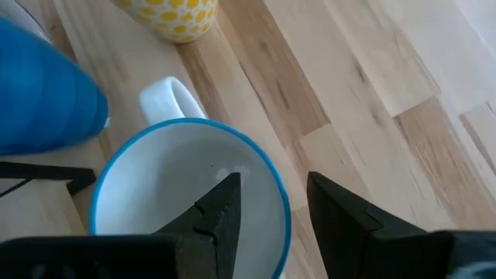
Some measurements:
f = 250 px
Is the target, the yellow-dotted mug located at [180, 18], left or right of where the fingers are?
left

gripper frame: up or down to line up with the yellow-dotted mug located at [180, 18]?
up

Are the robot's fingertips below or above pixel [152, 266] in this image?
above

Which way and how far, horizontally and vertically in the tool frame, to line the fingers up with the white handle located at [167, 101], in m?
left 0.049 m and up 0.032 m

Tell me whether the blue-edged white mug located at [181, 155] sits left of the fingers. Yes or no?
yes

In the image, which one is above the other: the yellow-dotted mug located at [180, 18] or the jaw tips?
the yellow-dotted mug located at [180, 18]

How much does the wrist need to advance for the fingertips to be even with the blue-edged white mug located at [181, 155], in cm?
2.0 cm

